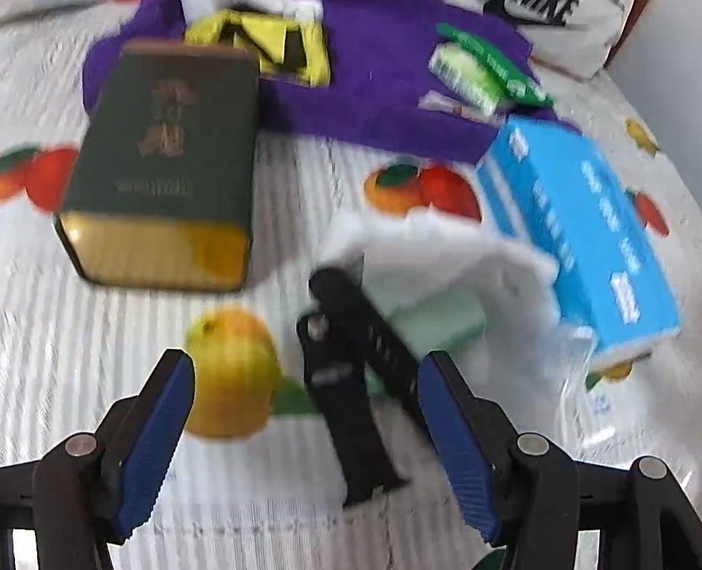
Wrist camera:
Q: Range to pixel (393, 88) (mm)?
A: It's roughly 313 mm from the lens.
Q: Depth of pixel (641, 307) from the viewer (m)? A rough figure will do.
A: Close to 0.21 m.
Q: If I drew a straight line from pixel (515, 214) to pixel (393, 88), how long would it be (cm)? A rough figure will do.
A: Somewhere around 14 cm.
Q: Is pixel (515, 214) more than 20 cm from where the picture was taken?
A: Yep
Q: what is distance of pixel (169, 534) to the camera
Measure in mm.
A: It's about 148 mm away.
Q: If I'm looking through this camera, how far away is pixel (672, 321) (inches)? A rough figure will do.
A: That's 8 in.
